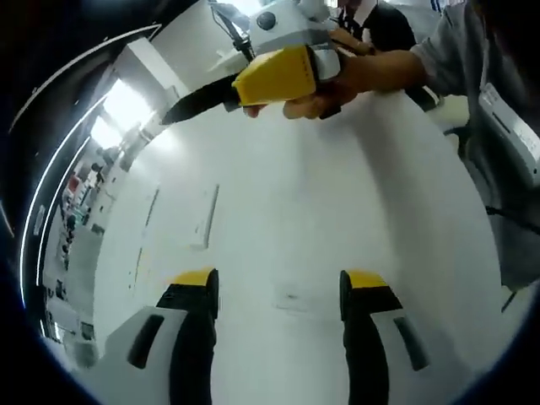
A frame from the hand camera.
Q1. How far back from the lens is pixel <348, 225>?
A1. about 16.7 cm

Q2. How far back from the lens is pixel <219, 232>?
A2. about 23.6 cm

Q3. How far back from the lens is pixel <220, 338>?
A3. about 15.9 cm

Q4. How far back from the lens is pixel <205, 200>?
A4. about 28.0 cm

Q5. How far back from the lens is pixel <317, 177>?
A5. about 21.3 cm

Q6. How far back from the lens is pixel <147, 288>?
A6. about 25.3 cm

